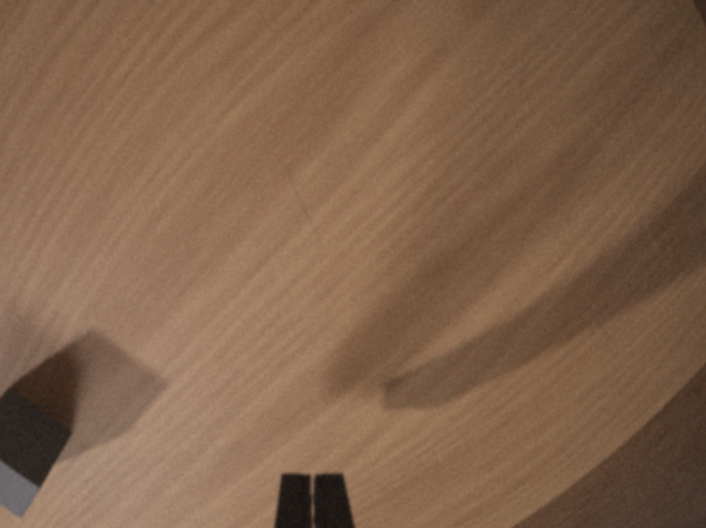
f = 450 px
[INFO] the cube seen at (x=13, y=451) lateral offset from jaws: left: 3.4 in
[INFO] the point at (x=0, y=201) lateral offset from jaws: left: 3.2 in
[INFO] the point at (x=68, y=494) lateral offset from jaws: left: 3.6 in
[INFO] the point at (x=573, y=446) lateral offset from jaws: right: 3.7 in
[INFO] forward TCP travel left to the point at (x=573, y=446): 0.7 in
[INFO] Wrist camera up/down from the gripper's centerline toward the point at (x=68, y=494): down
